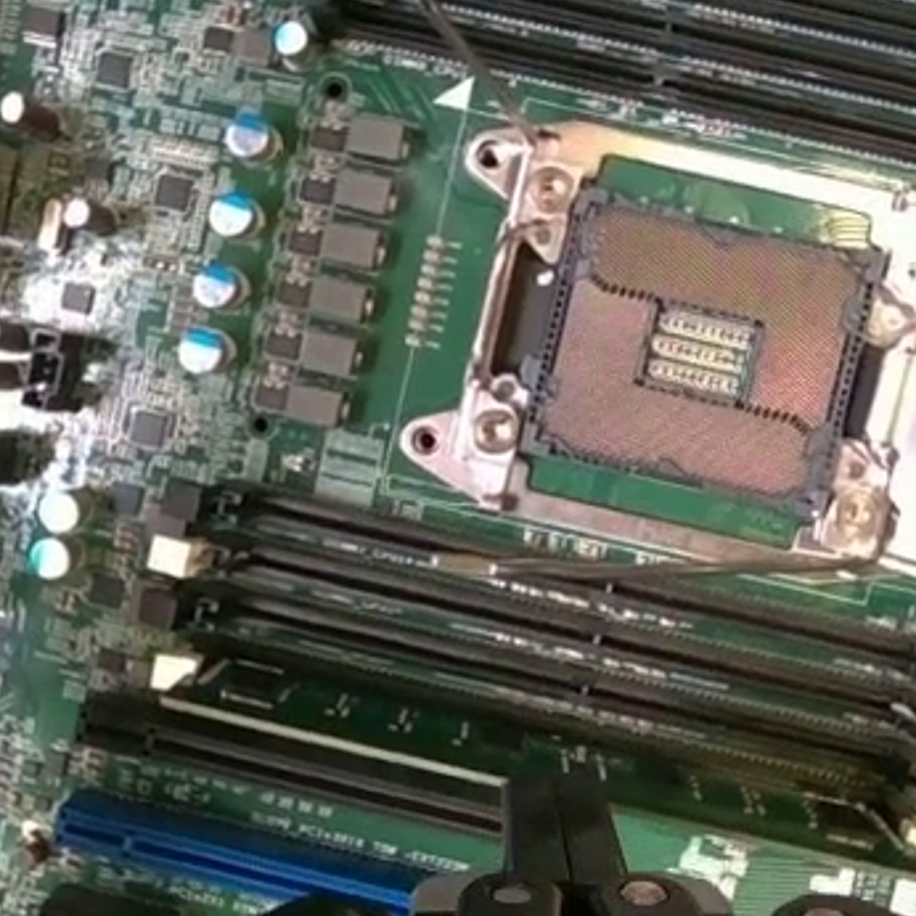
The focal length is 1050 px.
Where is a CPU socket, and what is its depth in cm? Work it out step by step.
Location: (665, 345)
Endpoints: (660, 549), (750, 157)
Span in pixels = √((750 − 660)² + (549 − 157)²) = 402 px
Actual span ≈ 7.7 cm
Distance from the camera = focal length × actual span / span in pixels = 1050 × 7.7 / 402 = 20.1 cm
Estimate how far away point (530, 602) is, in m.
0.20
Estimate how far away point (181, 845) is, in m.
0.20
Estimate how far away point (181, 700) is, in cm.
17.5
